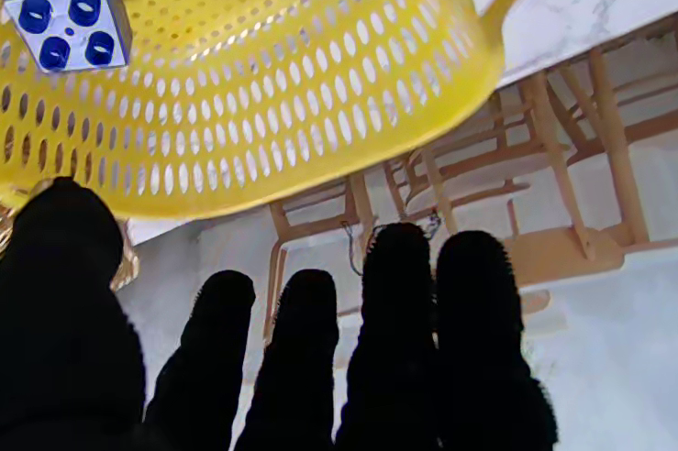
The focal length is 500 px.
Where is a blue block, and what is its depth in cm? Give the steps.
Position in the image: (62, 1)
Edges: (10, 16), (123, 8)
Size in pixels = sqrt((123 - 10)^2 + (16 - 8)^2) = 113 px
Real size: about 3.5 cm
Depth = focal length * real size / size in pixels = 500 * 3.5 / 113 = 15.5 cm
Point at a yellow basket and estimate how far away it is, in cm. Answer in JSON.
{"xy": [316, 56], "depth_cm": 21.0}
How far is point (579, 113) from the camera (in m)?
0.55
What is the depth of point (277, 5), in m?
0.20
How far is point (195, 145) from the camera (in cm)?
23.4
